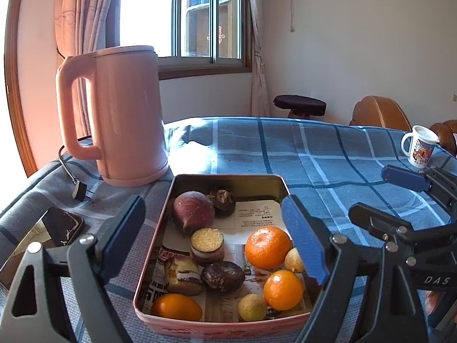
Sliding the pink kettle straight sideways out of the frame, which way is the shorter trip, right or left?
left
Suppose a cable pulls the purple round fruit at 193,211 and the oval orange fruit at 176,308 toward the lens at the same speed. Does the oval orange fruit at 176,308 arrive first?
yes
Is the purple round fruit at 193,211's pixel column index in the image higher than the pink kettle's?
yes
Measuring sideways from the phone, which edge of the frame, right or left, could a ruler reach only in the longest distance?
right
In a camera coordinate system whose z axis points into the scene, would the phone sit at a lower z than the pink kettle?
yes
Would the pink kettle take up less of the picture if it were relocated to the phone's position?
no
